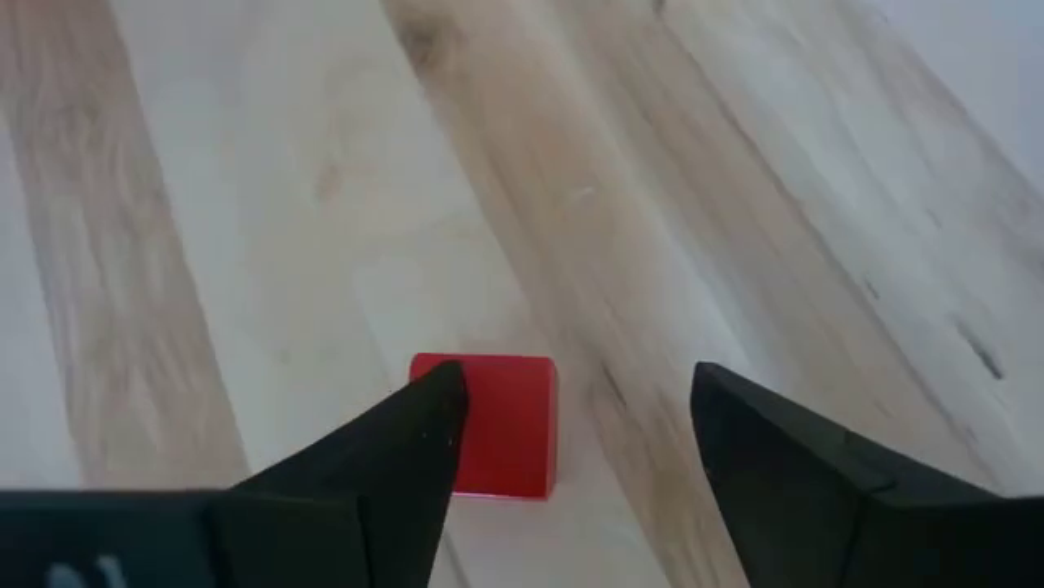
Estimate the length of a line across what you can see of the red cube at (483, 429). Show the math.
True size: about 2.8 cm
Endpoints: (483, 355), (483, 497)
Size in pixels = 497 - 355 = 142 px
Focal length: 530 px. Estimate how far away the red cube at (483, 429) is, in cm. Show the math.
Depth = focal length * true size / size in pixels = 530 * 2.8 / 142 = 10.5 cm
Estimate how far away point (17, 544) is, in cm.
3.5
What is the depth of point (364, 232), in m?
0.141
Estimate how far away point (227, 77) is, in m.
0.155
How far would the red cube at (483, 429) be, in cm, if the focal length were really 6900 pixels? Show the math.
Depth = focal length * true size / size in pixels = 6900 * 2.8 / 142 = 136.1 cm
